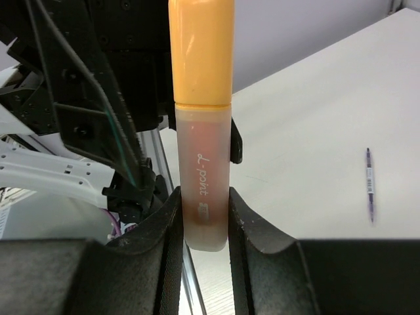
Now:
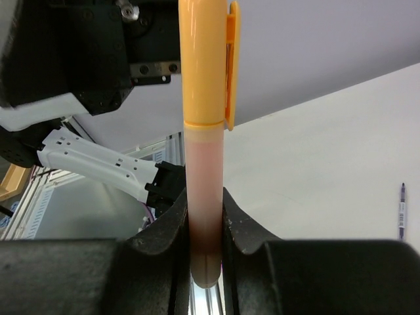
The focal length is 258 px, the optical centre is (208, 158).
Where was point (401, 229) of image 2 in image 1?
[370, 195]
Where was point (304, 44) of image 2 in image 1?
[257, 16]
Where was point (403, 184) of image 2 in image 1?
[367, 148]
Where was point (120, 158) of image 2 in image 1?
[69, 164]
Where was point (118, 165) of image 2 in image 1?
[68, 172]
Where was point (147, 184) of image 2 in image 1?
[104, 188]
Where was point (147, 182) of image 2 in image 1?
[104, 186]
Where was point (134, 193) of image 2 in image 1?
[91, 200]
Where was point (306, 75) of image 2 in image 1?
[263, 50]
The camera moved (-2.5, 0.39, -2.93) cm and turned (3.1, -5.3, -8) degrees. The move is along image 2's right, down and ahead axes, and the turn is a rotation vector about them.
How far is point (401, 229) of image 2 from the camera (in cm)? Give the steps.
Match in image 1: (370, 195)
Lens distortion: small
Without the rotation = (370, 195) rotated by (-3.1, 5.3, 8) degrees = (399, 238)
Shift in y = 238 - 229 = 9 px, too small to triangulate
Depth by eye ≈ 40.2 cm
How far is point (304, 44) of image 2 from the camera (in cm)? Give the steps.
Match in image 1: (257, 16)
Lens distortion: small
Without the rotation = (257, 16) rotated by (-3.1, 5.3, 8) degrees = (299, 40)
Shift in x = 299 - 304 = -5 px, too small to triangulate
Depth by eye ≈ 63.6 cm
